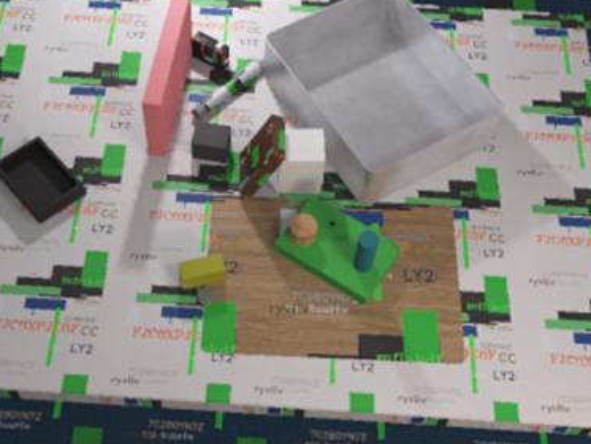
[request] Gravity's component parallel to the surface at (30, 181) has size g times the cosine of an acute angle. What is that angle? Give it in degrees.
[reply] 90
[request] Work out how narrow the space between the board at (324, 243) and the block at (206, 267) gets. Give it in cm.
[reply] 7
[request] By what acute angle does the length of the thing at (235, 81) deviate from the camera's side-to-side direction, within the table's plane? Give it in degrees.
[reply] 48
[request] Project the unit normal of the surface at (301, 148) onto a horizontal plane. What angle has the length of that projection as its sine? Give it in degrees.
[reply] 0
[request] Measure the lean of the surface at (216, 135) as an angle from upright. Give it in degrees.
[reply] 90
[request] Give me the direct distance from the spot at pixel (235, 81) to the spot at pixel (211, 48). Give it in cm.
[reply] 6
